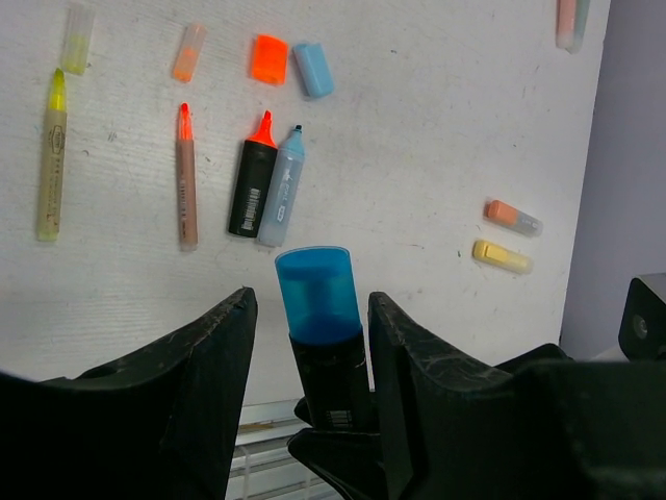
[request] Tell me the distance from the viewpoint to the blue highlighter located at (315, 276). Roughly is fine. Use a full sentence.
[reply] In this image, the depth of the blue highlighter located at (315, 276) is roughly 14 cm.
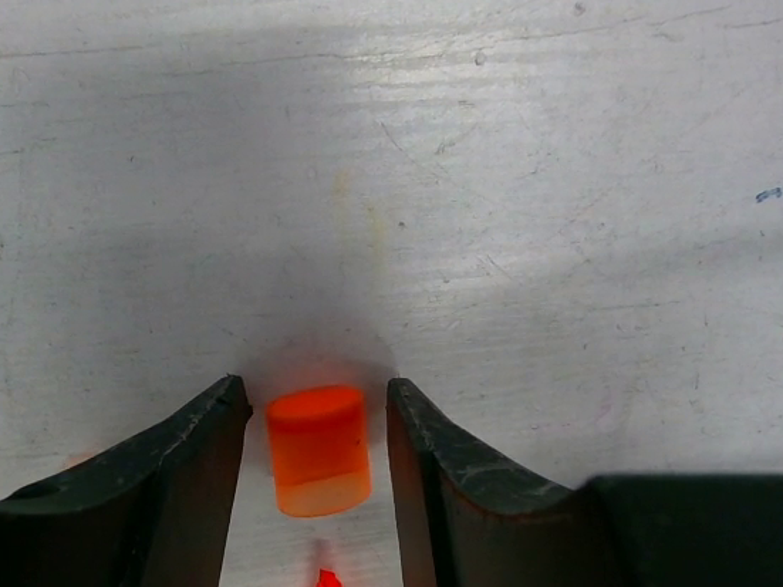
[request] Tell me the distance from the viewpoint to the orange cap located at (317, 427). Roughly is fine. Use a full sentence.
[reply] In this image, the depth of the orange cap located at (317, 427) is roughly 14 cm.
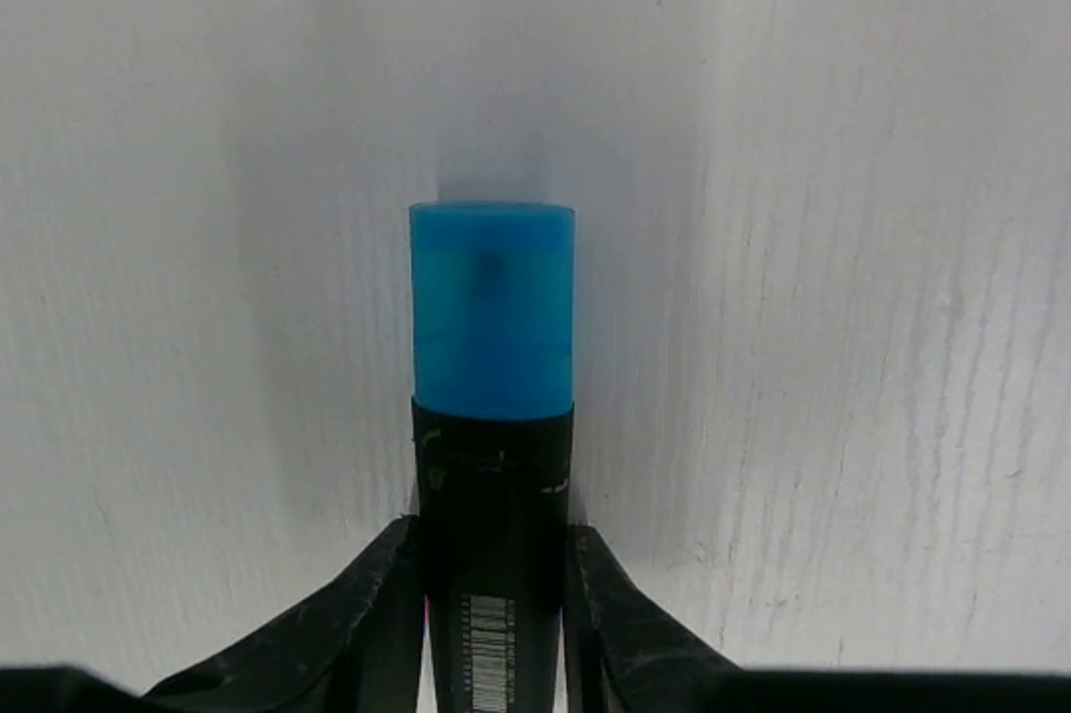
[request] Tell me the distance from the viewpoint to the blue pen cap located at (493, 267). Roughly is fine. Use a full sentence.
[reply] In this image, the depth of the blue pen cap located at (493, 267) is roughly 12 cm.
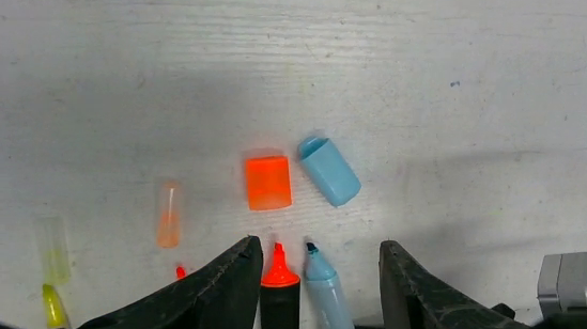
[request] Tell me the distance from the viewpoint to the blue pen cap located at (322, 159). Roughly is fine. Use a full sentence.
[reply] In this image, the depth of the blue pen cap located at (322, 159) is roughly 26 cm.
